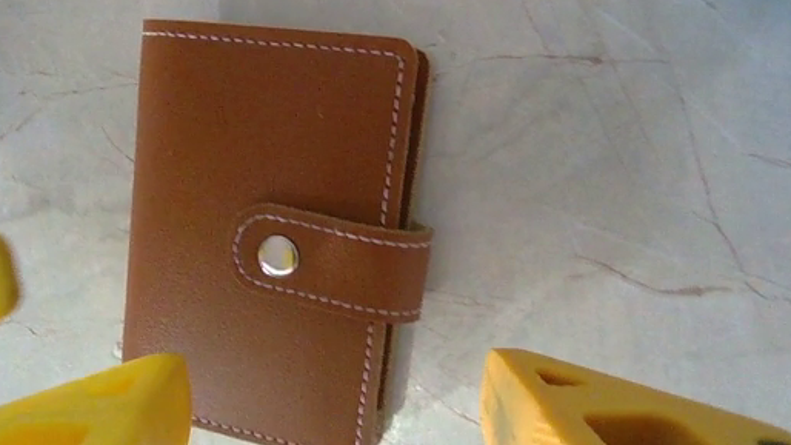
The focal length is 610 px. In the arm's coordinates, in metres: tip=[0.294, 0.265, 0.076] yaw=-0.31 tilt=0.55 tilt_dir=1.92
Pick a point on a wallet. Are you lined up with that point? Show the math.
Wallet: pixel (280, 254)
Spot straight below the gripper: (406, 305)
Offset right in the picture ≈ -0.028 m
Offset up in the picture ≈ 0.011 m
Picture right, in the arm's axes = (cos(yaw), sin(yaw)) = (cos(-0.31), sin(-0.31)) = (0.952, -0.305)
Picture up, in the arm's axes = (-sin(yaw), cos(yaw)) = (0.305, 0.952)
Move = offset right · picture right + offset up · picture up = -0.028 · (0.952, -0.305) + 0.011 · (0.305, 0.952) = (-0.023, 0.019) m
New position = tip + move = (0.294, 0.265) + (-0.023, 0.019) = (0.271, 0.284) m
Length of the move = √((-0.023)² + 0.019²) = 0.030 m
Lined up (within 0.02 m)? 0.030 ≥ 0.02, so no
